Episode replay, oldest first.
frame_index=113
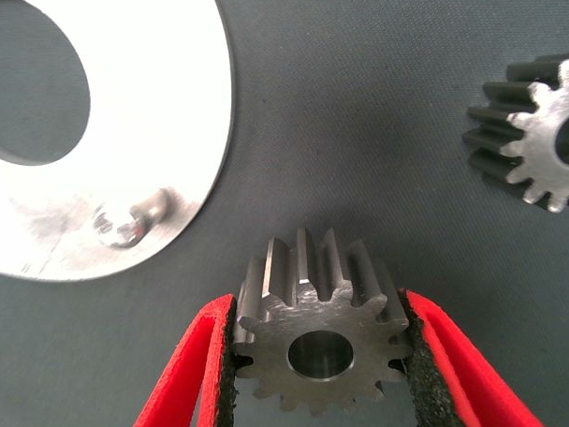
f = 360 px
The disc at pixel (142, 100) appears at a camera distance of 0.105 m.
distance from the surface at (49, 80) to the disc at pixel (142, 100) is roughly 0.031 m
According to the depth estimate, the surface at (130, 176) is 0.112 m from the camera.
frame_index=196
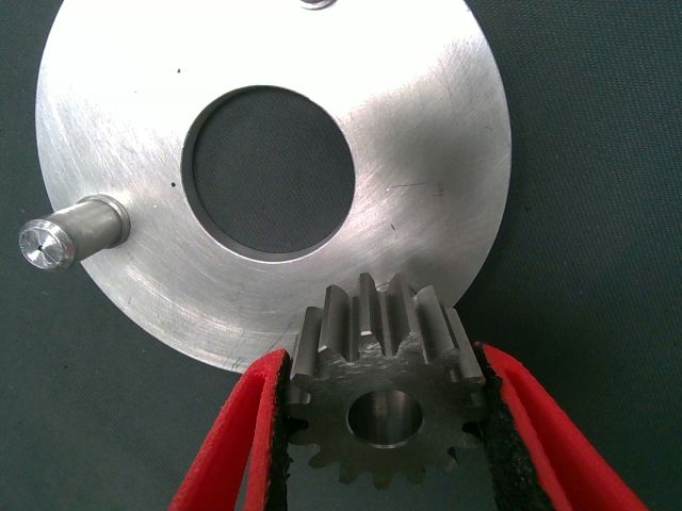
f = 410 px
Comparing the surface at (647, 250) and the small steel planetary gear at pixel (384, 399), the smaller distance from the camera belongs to the small steel planetary gear at pixel (384, 399).
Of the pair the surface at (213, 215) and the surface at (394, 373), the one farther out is the surface at (213, 215).
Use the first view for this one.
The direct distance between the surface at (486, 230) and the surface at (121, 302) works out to 0.135 m.
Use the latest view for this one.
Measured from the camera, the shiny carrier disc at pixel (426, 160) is 0.107 m away.
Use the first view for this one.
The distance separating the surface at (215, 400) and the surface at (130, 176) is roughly 0.075 m.
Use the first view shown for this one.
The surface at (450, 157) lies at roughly 0.114 m from the camera.
